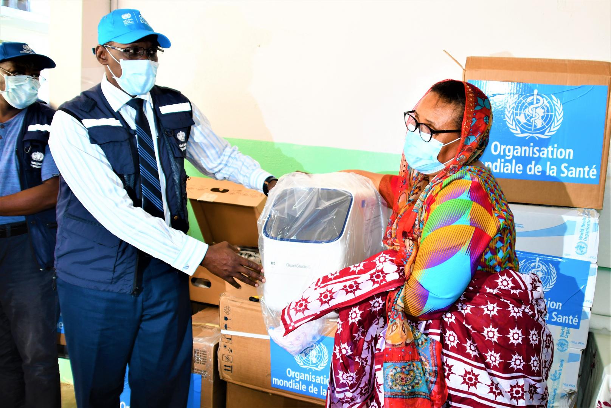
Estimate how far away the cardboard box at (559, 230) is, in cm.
186.1
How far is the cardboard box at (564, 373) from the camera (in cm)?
194.7
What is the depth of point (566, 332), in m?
1.910
